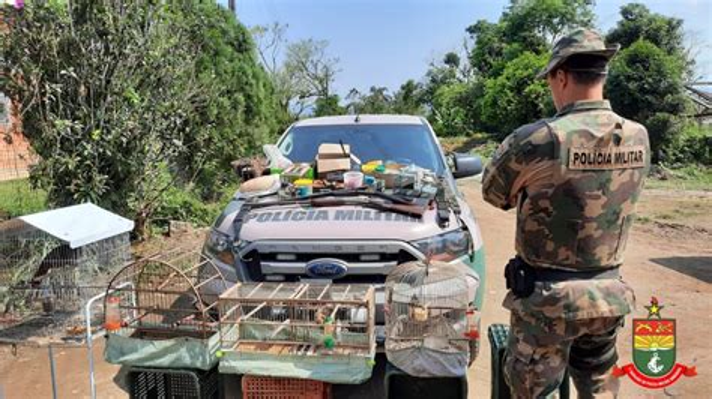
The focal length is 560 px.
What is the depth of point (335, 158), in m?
4.525
